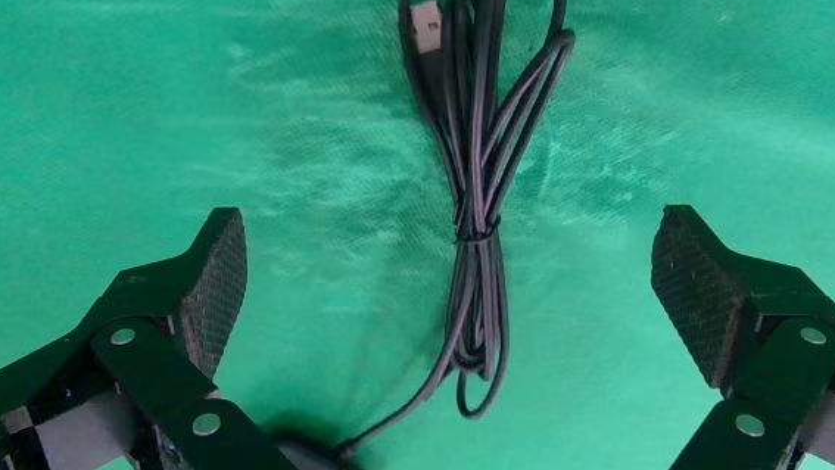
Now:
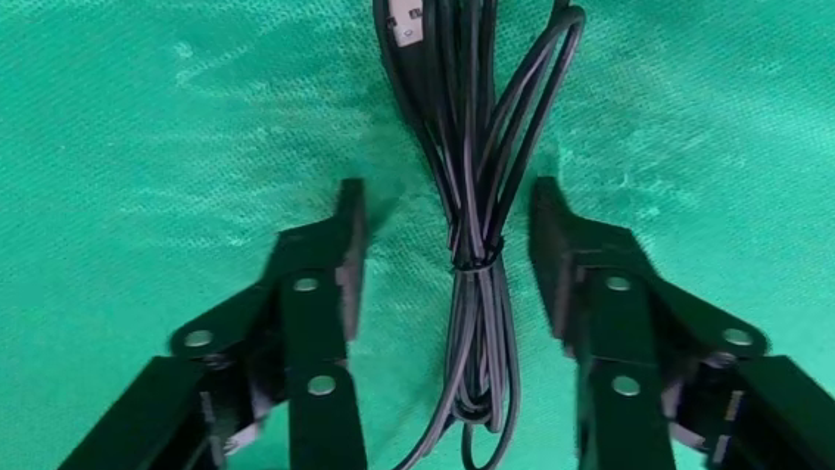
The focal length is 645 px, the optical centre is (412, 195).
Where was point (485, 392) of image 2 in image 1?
[479, 345]
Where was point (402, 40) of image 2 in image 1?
[422, 47]
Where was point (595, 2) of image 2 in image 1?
[585, 19]
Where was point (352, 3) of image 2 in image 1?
[380, 15]
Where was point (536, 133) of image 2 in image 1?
[531, 130]
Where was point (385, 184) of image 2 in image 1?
[400, 168]
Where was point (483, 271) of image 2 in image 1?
[483, 243]
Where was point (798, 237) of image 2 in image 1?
[750, 223]
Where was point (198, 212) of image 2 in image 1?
[240, 188]
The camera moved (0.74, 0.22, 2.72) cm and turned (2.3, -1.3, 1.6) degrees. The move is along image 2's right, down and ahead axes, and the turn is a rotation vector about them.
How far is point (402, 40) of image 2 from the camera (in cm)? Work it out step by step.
In image 1: (422, 47)
Lens distortion: small
Without the rotation = (422, 47) rotated by (-2.3, 1.3, -1.6) degrees = (433, 74)
Parallax in y = 74 − 40 = 34 px
Pixels from centre = 74 − 195 = -121 px
Depth = (focal length × move down − pixels from centre × move ahead) / parallax = (645 × 0.22 − (-121) × 2.72) / 34 = (141.9 − (-329.12)) / 34 = 471.02 / 34 = 13.9 cm
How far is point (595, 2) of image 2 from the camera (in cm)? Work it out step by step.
In image 1: (585, 19)
Lens distortion: small
Without the rotation = (585, 19) rotated by (-2.3, 1.3, -1.6) degrees = (594, 41)
Parallax in y = 41 − 2 = 39 px
Pixels from centre = 41 − 195 = -154 px
Depth = (focal length × move down − pixels from centre × move ahead) / parallax = (645 × 0.22 − (-154) × 2.72) / 39 = (141.9 − (-418.88)) / 39 = 560.78 / 39 = 14.4 cm
